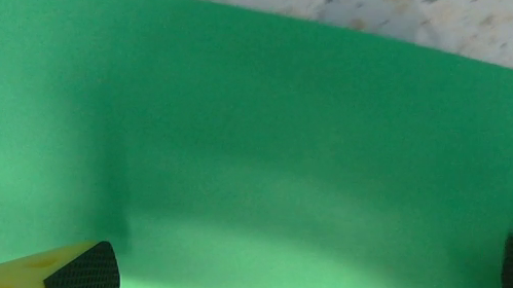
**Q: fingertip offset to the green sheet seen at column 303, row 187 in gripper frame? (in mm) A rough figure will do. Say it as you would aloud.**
Left: one millimetre, up: fourteen millimetres and forward: ten millimetres.

